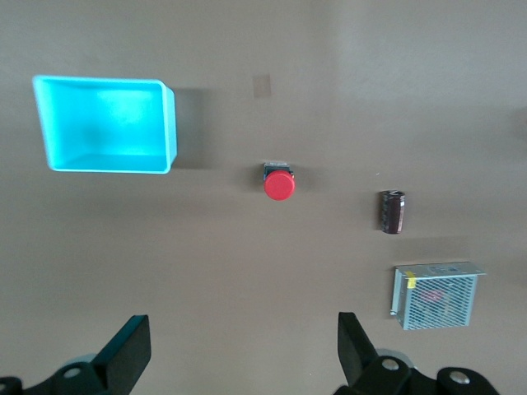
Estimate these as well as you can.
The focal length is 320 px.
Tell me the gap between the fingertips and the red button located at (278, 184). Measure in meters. ~0.264 meters.
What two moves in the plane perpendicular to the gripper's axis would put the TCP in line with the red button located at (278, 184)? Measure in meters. 0.026 meters right / 0.061 meters up.
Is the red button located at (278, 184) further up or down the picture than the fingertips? Up.
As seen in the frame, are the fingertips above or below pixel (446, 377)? Above.
